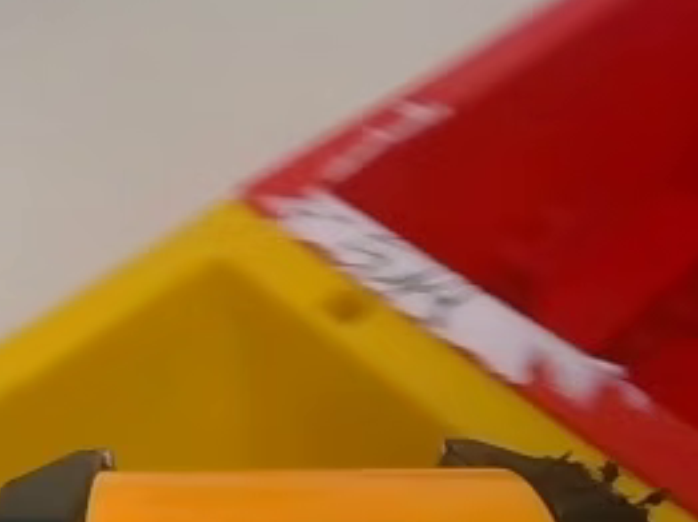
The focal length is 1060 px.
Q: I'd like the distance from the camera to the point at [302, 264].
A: 0.169 meters
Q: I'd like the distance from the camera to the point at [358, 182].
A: 0.189 meters
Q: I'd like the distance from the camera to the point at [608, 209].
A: 0.243 meters
